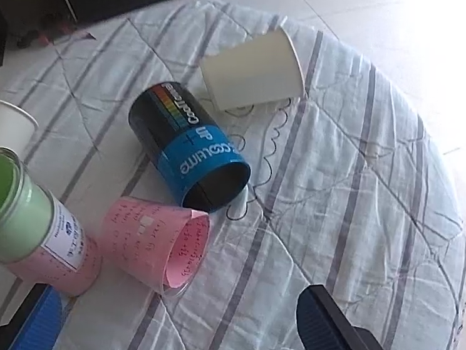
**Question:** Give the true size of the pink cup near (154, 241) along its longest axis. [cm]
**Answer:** 8.3 cm.

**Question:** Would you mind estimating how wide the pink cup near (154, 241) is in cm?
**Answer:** 5.9 cm.

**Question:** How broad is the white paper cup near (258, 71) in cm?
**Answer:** 5.8 cm.

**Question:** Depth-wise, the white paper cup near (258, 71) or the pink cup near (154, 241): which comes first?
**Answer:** The pink cup.

